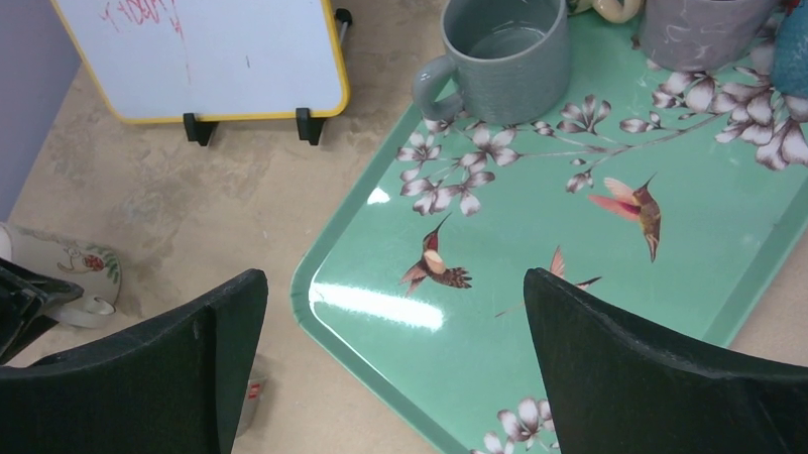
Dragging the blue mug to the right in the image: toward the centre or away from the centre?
Away from the centre.
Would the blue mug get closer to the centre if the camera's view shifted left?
No.
